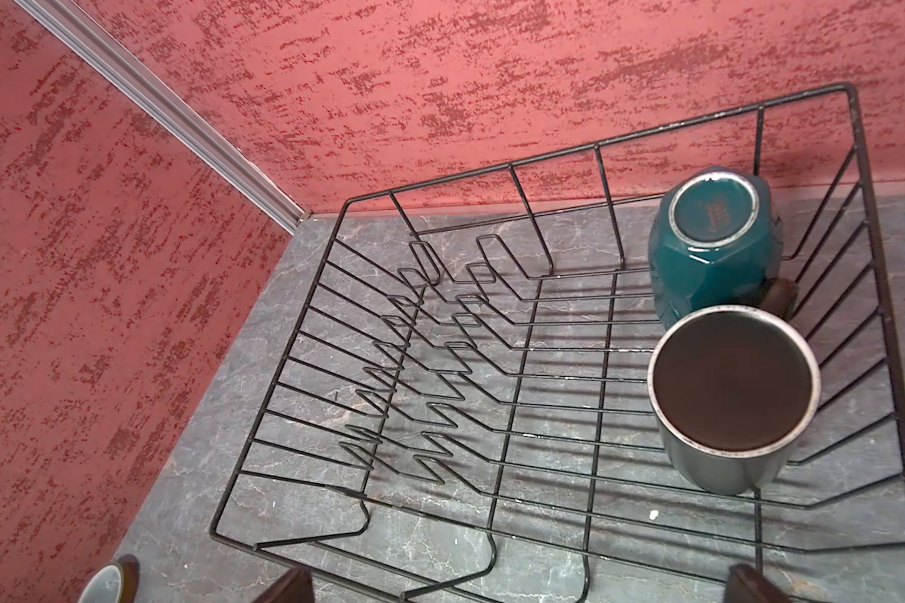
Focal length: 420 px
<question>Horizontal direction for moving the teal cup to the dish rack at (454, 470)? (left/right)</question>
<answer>left</answer>
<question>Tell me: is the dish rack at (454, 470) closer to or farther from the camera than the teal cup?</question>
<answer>farther</answer>
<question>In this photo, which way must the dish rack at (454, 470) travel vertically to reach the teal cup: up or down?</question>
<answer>up</answer>
